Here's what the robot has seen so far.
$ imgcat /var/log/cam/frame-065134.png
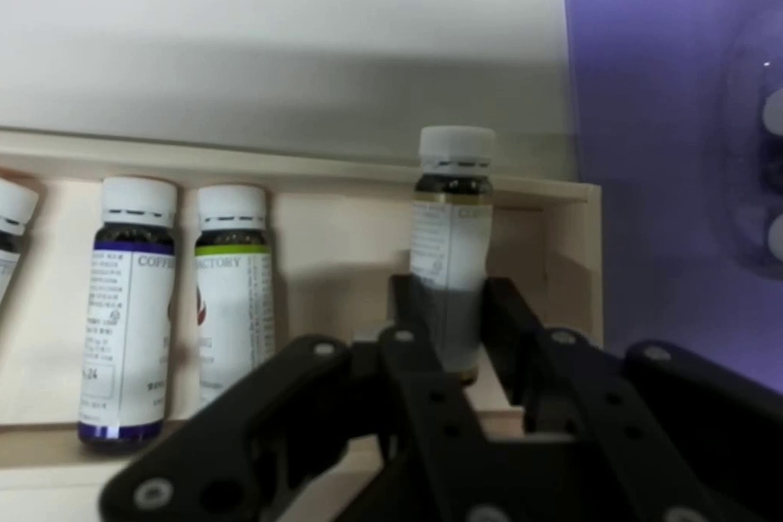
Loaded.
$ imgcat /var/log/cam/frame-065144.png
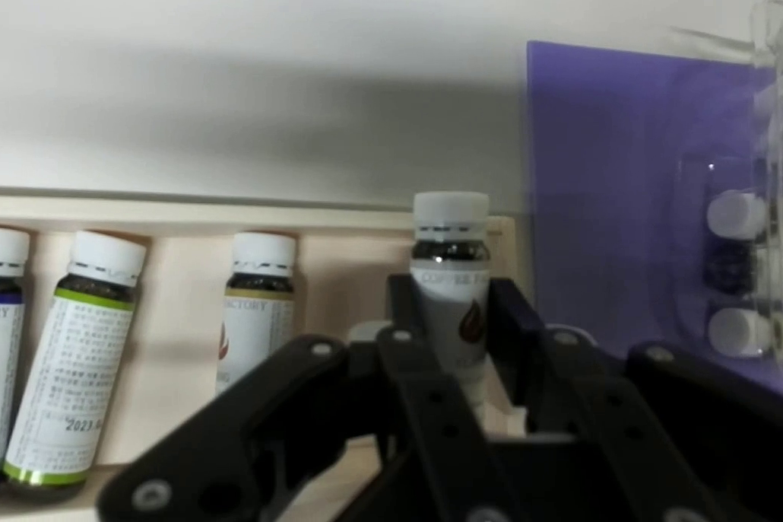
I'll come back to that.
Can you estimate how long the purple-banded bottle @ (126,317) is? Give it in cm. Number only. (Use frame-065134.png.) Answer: 8.0
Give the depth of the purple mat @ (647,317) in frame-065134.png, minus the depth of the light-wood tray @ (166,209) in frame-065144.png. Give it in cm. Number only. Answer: 3.9
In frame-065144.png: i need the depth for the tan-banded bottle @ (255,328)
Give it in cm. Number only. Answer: 18.4
